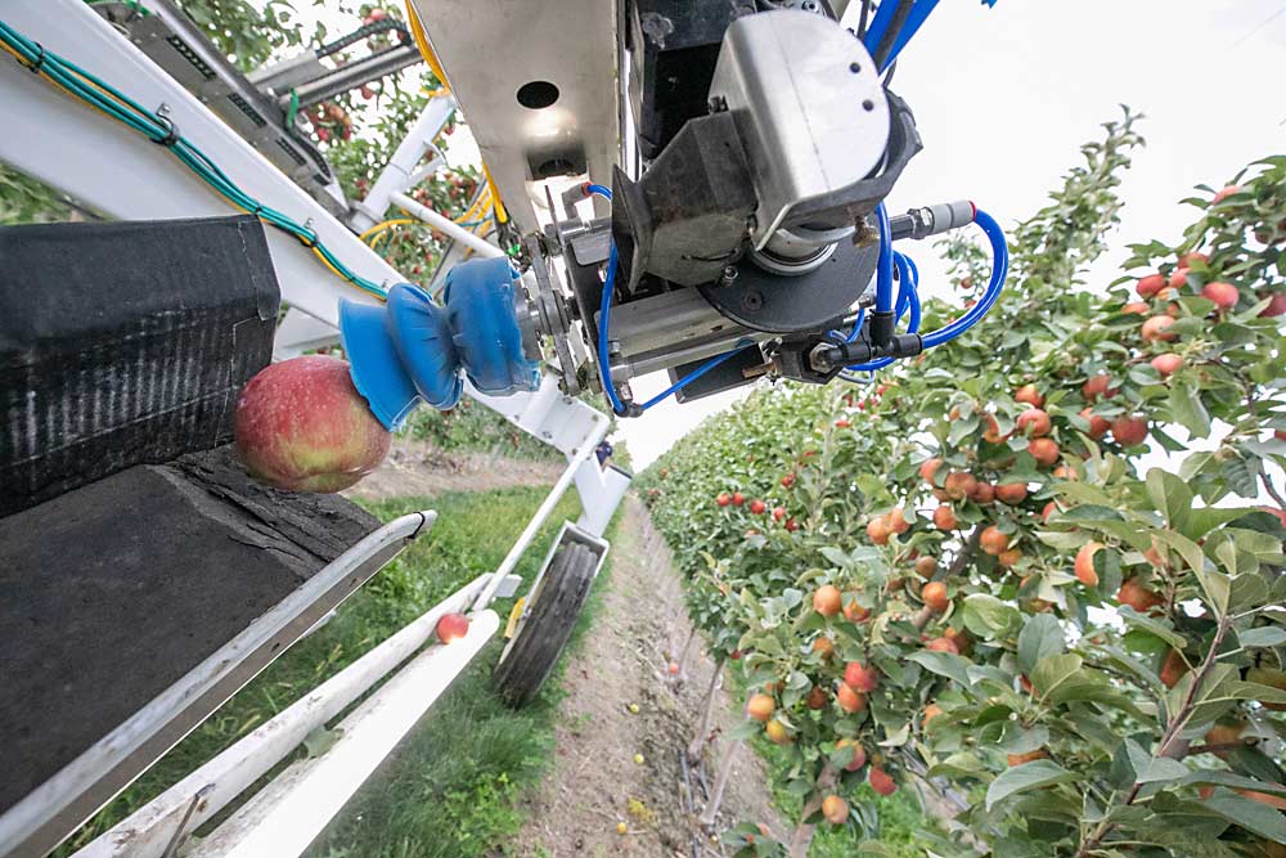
1. To grasp the rubber wheel at column 545, row 625, what opening width is needed in meters?
0.11
2. Actual length of the rubber wheel at column 545, row 625, please. I need it in meters.
0.42
3. What's the distance to the rubber wheel at column 545, row 625 from the camera position in meters?
1.50
